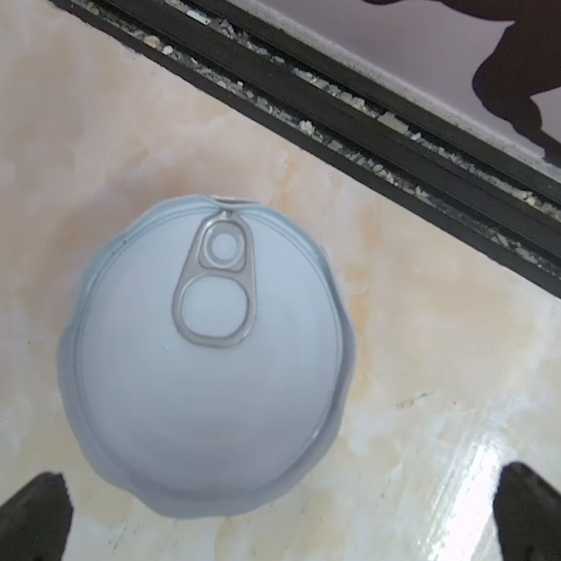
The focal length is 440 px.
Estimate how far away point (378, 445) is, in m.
0.165
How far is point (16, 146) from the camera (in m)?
0.187
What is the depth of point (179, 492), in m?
0.107
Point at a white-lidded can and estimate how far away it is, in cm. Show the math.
Pixel: (208, 338)
Edges: (69, 322), (346, 394)
Span in pixels = sqrt((346 - 69)^2 + (394 - 322)^2) = 286 px
True span: about 7.3 cm
Distance = focal length * true span / span in pixels = 440 * 7.3 / 286 = 11.2 cm
